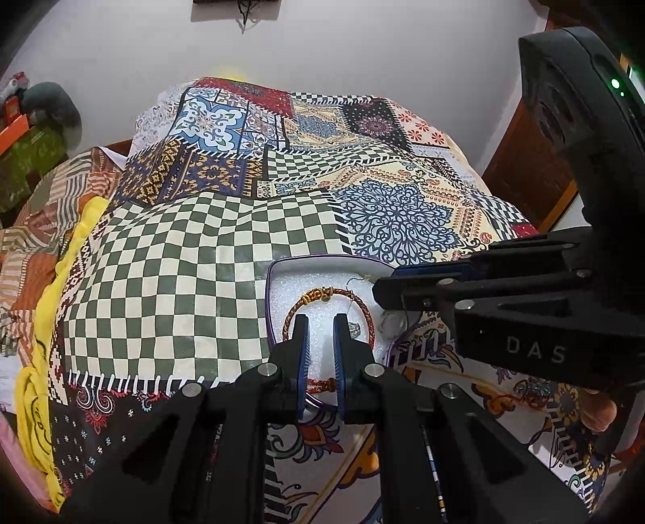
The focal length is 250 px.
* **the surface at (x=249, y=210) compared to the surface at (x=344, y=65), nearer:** The surface at (x=249, y=210).
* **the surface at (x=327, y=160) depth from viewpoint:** 35.0 cm.
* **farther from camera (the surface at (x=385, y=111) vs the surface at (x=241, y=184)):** The surface at (x=385, y=111).
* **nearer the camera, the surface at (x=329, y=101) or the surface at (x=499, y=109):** The surface at (x=329, y=101).
